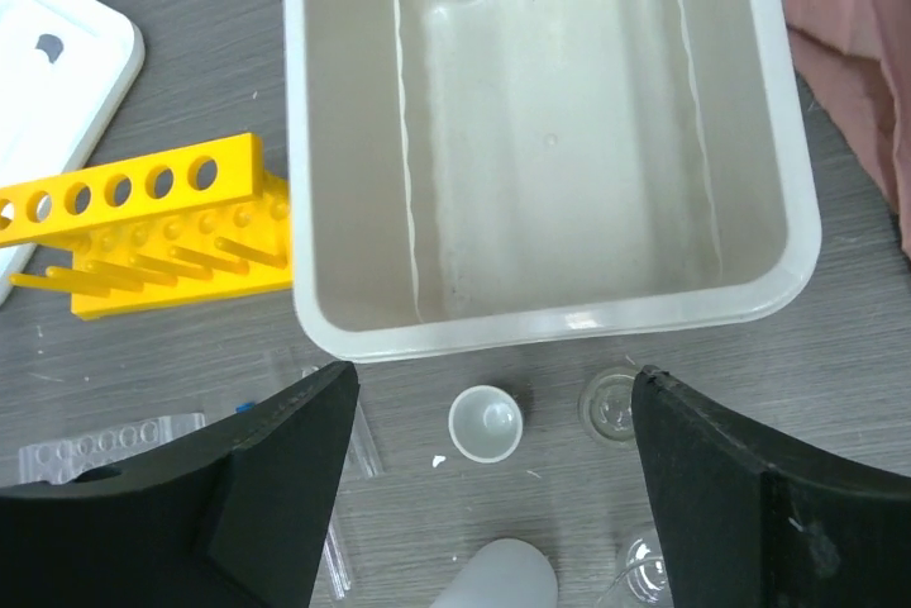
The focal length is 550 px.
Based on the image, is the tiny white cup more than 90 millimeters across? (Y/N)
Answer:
N
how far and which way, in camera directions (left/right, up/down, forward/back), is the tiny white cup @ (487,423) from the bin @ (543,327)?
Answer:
24 millimeters left, 62 millimeters down and 118 millimeters forward
